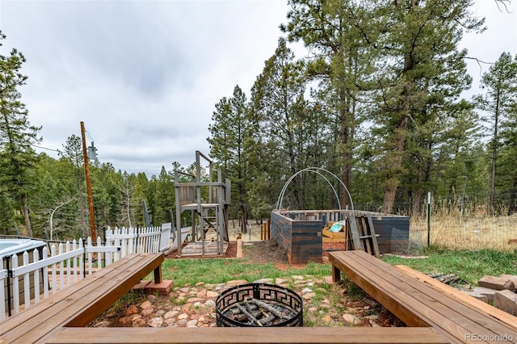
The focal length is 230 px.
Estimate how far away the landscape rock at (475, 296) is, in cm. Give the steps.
Edge pixels: (460, 290), (488, 302)
Real span ≈ 29.2 cm
Span in the image = √((488 − 460)² + (302 − 290)²) = 30 px
Distance = focal length × real span / span in the image = 230 × 29.2 / 30 = 223.9 cm
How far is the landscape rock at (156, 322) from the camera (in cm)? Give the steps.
Edge pixels: (147, 322), (163, 321)
Real span ≈ 14.1 cm
Span in the image = √((163 − 147)² + (322 − 321)²) = 16 px
Distance = focal length × real span / span in the image = 230 × 14.1 / 16 = 202.7 cm
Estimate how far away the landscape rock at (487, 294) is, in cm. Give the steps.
Edge pixels: (472, 289), (493, 297)
Real span ≈ 22.4 cm
Span in the image = √((493 − 472)² + (297 − 289)²) = 22 px
Distance = focal length × real span / span in the image = 230 × 22.4 / 22 = 234.2 cm
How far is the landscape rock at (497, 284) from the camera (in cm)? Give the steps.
Edge pixels: (477, 284), (516, 288)
Real span ≈ 40.8 cm
Span in the image = √((516 − 477)² + (288 − 284)²) = 39 px
Distance = focal length × real span / span in the image = 230 × 40.8 / 39 = 240.6 cm
